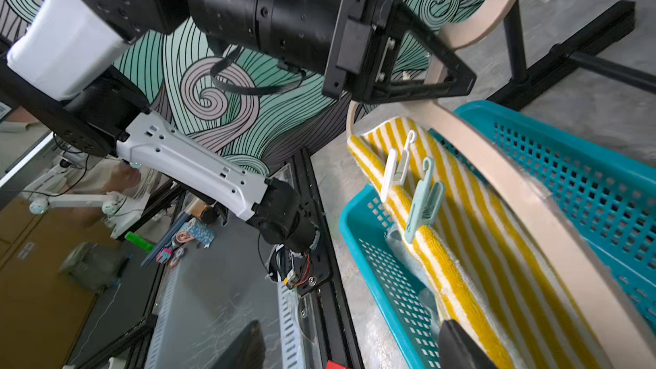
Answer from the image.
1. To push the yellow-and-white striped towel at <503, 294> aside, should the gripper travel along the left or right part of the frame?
right
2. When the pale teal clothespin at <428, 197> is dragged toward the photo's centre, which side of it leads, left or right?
left
